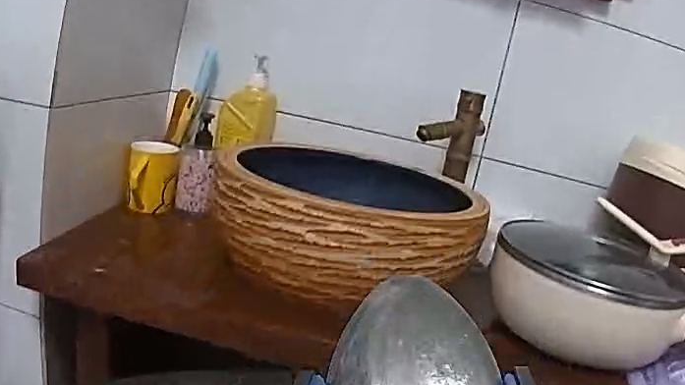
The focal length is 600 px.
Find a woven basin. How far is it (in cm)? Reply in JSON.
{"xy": [316, 222], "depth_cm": 66.2}
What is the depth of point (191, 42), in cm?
102.0
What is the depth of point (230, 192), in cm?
71.3
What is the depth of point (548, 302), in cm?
69.8
